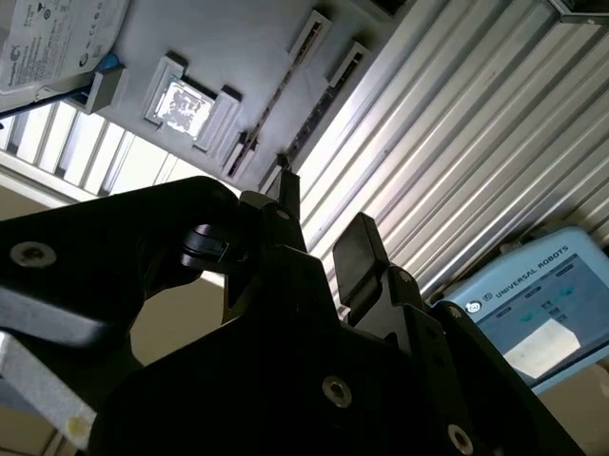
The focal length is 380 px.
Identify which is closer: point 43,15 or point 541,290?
point 43,15

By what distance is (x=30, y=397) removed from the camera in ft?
0.206

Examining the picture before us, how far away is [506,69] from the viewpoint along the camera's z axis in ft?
1.003

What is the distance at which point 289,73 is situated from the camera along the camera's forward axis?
0.967 ft

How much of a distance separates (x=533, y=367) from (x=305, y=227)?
332 mm

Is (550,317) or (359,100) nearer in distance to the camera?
(359,100)

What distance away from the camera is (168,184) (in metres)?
0.104

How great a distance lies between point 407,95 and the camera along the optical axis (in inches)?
12.36

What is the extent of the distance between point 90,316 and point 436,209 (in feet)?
1.155

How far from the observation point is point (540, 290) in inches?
15.12

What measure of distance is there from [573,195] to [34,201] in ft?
1.708

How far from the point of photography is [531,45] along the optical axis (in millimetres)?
297

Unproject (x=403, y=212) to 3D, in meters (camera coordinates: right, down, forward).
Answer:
(0.099, -0.015, 0.372)

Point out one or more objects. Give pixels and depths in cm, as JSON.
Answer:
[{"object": "processor chip", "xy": [182, 105], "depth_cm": 29.4}, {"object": "ram", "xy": [279, 89], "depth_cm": 30.2}]

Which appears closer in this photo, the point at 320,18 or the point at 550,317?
the point at 320,18

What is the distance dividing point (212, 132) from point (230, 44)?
0.068 metres

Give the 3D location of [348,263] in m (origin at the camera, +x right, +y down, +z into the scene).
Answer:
(0.017, 0.014, 0.144)

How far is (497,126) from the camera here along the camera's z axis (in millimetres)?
330
